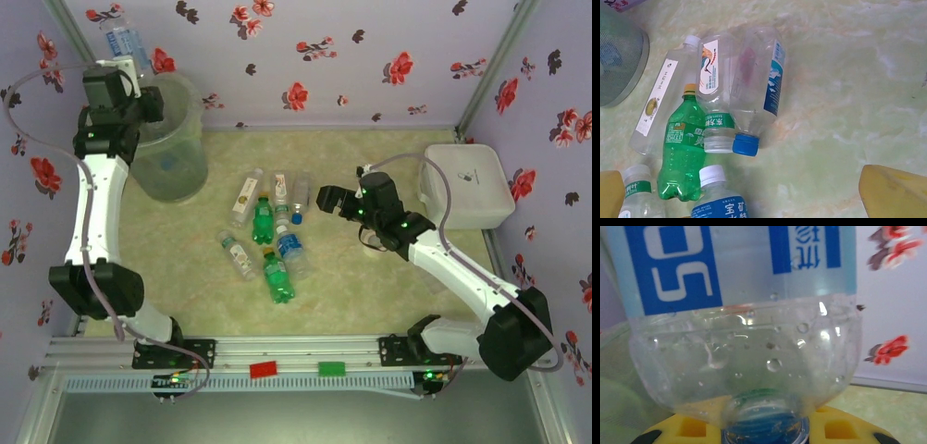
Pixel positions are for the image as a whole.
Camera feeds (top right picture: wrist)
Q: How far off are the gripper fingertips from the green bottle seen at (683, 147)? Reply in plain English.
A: approx 22.8 cm
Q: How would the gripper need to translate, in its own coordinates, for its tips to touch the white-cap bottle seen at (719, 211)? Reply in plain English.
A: The fingertips need to go 1.9 cm to the left, 14.8 cm down and 9.9 cm forward.
